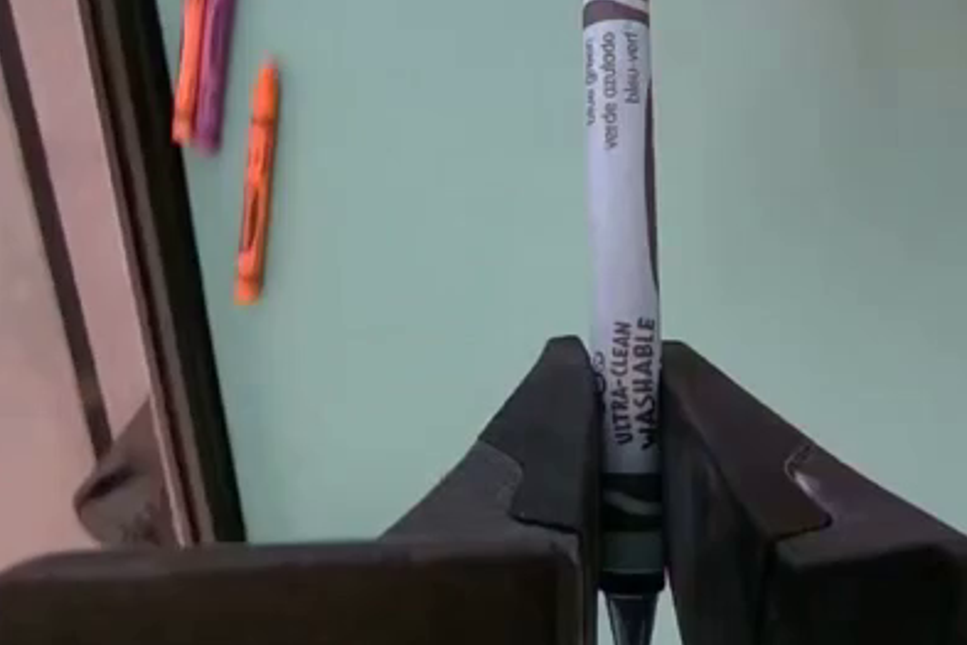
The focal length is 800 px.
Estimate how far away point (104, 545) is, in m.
0.767
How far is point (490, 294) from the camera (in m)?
0.264
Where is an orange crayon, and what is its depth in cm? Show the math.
Position in the image: (266, 87)
Edge pixels: (247, 304), (269, 59)
Size in pixels = sqrt((269 - 247)^2 + (304 - 59)^2) = 246 px
Real size: about 9.2 cm
Depth = focal length * real size / size in pixels = 800 * 9.2 / 246 = 29.9 cm
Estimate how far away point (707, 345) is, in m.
0.239
